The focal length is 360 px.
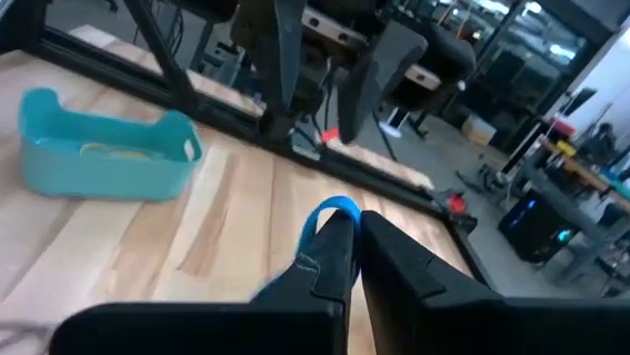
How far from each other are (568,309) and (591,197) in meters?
3.80

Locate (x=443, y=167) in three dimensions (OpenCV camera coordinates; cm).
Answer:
(144.0, -11.4, 397.7)

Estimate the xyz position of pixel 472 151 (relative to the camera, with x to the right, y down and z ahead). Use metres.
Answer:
(2.298, -0.375, 5.156)

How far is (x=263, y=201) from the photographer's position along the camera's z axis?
0.47 meters

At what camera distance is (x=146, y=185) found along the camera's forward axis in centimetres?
36.0

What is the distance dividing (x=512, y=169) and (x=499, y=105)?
1045mm

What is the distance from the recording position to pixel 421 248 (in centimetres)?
7.9

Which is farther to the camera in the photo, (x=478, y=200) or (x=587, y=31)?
(x=587, y=31)

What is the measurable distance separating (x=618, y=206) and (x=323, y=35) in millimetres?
3460

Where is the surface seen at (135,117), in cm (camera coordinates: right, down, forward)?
(-24.1, -8.1, 48.9)

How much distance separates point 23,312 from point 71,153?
4.85 inches

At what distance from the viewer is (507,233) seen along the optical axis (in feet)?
10.62

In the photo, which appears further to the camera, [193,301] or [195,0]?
[193,301]

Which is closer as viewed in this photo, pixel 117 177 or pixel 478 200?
pixel 117 177

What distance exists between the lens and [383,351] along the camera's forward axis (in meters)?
0.08

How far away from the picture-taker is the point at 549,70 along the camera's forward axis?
4.36 meters

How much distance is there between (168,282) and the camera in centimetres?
31.8

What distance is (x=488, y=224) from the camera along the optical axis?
336.0 cm

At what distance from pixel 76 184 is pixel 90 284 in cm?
9.5

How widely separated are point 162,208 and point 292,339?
1.252 feet

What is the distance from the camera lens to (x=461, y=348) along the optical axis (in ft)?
0.15

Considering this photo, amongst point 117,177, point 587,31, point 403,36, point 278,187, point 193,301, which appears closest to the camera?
point 403,36

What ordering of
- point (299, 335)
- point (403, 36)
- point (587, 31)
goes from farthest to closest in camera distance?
point (587, 31) → point (403, 36) → point (299, 335)
